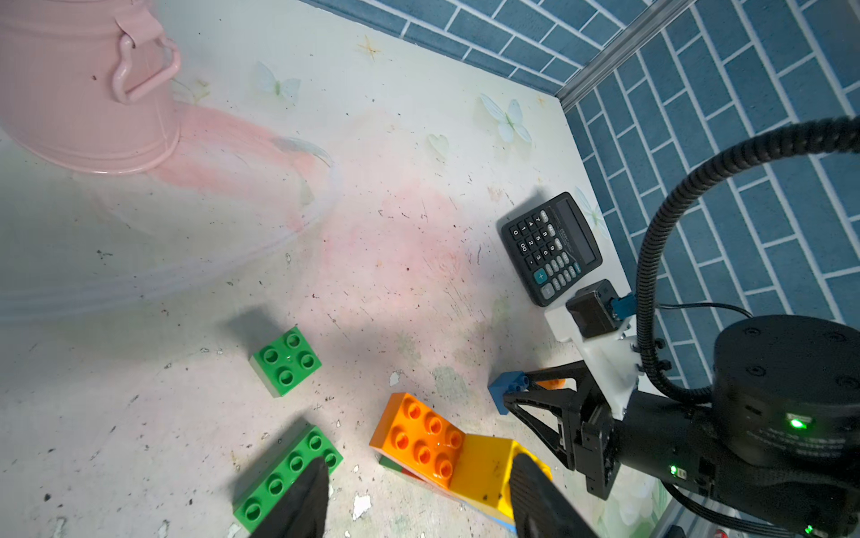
Which direction, right or left, gets the black calculator over to the orange oblong plastic brick at <413, 438>?
left
gripper needs to avoid the green square plastic brick at <285, 361> — move left or right?
right
To get the black calculator over to the pink bucket at <88, 110>, would it have to go right or left in the image?
left
The black calculator doesn't move, so does the green square plastic brick at <285, 361> have to travel farther from the camera or closer to the camera to get to it?
farther
Is the orange oblong plastic brick at <413, 438> a place that the black calculator reaches by moving closer to the camera or farther from the camera?
closer
